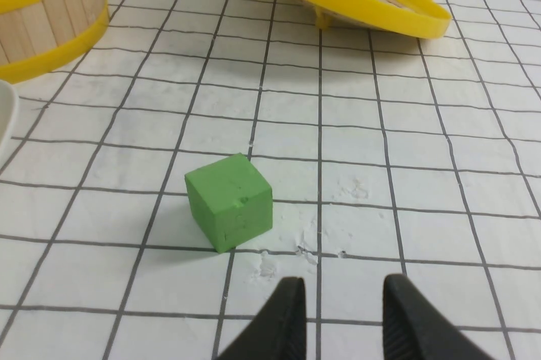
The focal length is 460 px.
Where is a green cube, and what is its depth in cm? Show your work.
Location: (228, 188)
Edge pixels: (213, 163), (250, 239)
Span in the image = sqrt((250 - 213)^2 + (239 - 163)^2) = 85 px
Physical span: about 4.6 cm
Distance from the camera = focal length * physical span / span in the image = 460 * 4.6 / 85 = 24.9 cm
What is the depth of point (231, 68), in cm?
38.5
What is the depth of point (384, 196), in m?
0.297
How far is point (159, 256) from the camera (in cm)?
24.7
